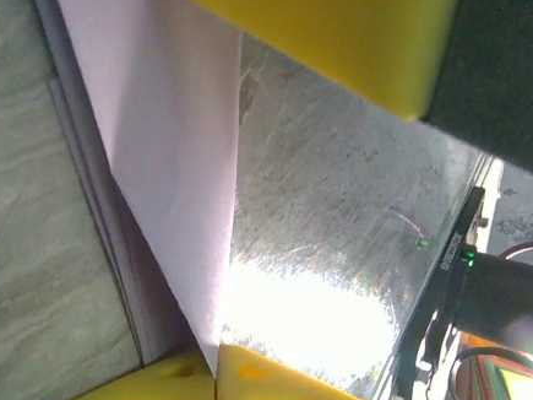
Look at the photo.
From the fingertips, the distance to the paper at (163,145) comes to 4.7 cm.
